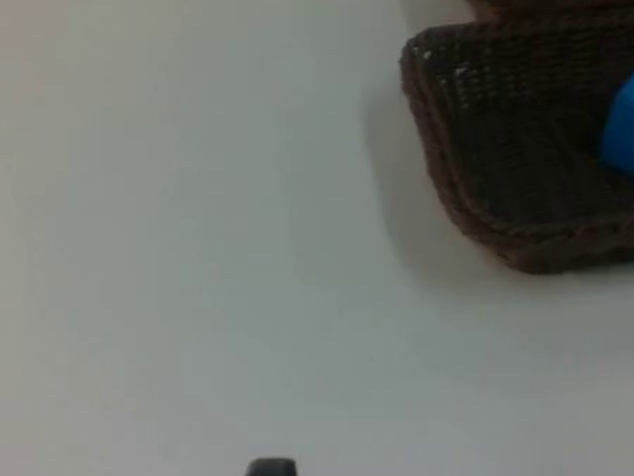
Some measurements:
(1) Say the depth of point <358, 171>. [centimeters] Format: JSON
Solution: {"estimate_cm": 57}
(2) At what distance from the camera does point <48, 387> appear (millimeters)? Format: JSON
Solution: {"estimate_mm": 465}
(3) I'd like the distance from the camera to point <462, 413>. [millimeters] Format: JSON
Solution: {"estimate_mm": 446}
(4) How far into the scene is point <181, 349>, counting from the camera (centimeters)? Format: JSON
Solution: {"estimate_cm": 48}
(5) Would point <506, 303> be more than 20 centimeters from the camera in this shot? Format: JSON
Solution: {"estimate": true}
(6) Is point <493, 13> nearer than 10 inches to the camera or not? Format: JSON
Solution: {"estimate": false}
